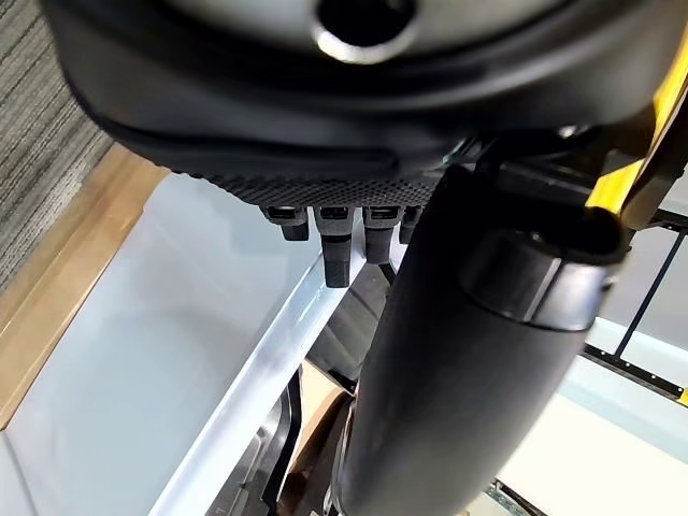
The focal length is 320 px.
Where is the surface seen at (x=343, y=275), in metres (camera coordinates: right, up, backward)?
(-0.010, -0.003, -0.199)

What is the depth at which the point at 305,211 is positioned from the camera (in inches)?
5.95

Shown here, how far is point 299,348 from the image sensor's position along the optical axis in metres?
0.219

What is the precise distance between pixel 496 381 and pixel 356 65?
58mm

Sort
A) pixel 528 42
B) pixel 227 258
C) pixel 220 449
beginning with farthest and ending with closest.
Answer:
pixel 227 258 > pixel 220 449 > pixel 528 42

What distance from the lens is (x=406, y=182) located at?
0.076m

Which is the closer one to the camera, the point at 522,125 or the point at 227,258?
the point at 522,125

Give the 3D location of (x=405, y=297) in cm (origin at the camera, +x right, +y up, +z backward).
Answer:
(0.9, -0.5, -6.5)

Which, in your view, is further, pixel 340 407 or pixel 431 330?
pixel 340 407

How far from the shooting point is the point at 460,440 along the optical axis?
2.71 inches

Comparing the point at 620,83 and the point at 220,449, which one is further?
the point at 220,449

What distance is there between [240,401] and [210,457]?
1.62 inches

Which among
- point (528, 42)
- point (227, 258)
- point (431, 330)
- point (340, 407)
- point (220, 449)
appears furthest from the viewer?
point (340, 407)

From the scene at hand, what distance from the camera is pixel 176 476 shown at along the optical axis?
21.8cm

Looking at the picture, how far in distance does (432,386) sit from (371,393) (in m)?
0.017

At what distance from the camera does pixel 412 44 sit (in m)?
0.042

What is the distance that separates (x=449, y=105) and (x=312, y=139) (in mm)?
23

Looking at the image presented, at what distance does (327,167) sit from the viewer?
2.40 inches

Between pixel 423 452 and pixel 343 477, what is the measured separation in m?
0.038

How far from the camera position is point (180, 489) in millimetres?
215

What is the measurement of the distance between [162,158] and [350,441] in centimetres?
8.2

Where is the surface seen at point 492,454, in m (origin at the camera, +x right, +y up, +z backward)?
(0.029, -0.040, -0.071)

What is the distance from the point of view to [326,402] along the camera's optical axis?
452mm
